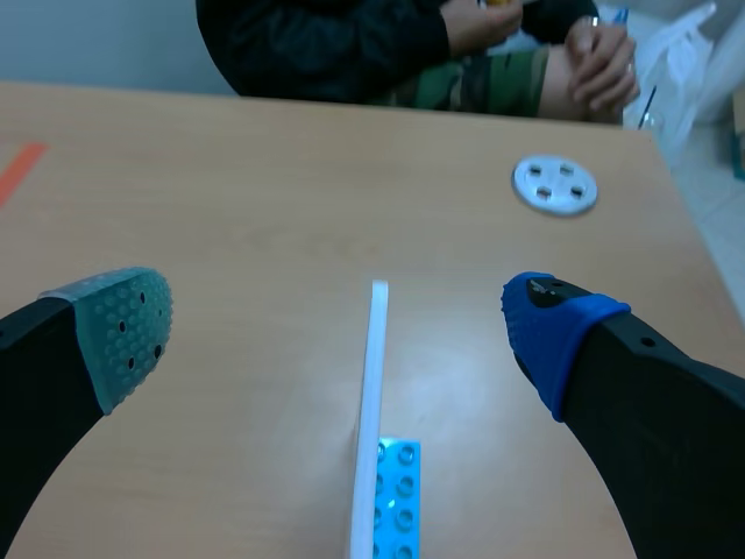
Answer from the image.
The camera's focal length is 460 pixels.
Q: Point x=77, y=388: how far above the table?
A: 195 mm
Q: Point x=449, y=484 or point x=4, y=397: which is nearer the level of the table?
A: point x=449, y=484
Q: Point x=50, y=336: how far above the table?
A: 207 mm
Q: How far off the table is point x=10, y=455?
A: 200 mm
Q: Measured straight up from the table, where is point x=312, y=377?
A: 0 mm
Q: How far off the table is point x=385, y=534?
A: 29 mm
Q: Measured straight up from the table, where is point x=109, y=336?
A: 195 mm
